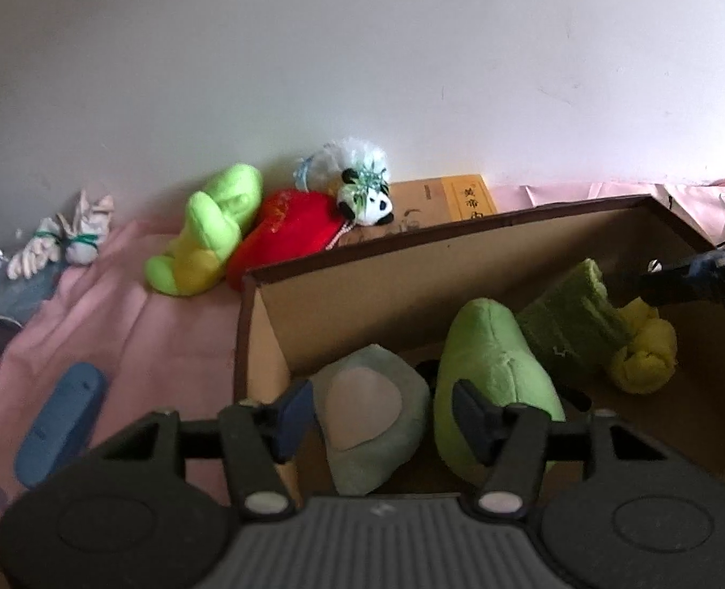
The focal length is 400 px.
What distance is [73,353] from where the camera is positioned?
1.216ft

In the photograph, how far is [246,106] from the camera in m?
0.451

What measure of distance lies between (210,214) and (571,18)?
47.7cm

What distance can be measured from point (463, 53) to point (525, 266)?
29.2 centimetres

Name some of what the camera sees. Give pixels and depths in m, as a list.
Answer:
- blue slipper [60, 421]: 0.290 m
- panda toy [368, 196]: 0.435 m
- red pouch [287, 234]: 0.397 m
- brown cardboard box [427, 239]: 0.254 m
- lime plush [491, 362]: 0.215 m
- grey sole [373, 421]: 0.242 m

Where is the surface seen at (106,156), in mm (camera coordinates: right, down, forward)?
(-395, -207, 488)

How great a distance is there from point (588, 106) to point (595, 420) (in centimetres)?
50.2

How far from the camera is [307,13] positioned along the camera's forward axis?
1.222 ft

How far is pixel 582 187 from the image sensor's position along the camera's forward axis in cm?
48.4

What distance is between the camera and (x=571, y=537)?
0.047 meters

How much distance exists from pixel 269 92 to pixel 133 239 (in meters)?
0.298

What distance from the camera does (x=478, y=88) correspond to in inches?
16.73

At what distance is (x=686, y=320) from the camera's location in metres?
0.243

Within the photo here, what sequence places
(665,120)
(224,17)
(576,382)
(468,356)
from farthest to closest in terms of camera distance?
1. (665,120)
2. (224,17)
3. (576,382)
4. (468,356)

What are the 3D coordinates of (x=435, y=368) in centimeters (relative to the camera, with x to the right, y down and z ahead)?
(5.3, 5.4, 28.6)

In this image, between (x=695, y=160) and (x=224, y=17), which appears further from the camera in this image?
(x=695, y=160)

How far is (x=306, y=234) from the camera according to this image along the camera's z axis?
1.322ft

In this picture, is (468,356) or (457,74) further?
(457,74)
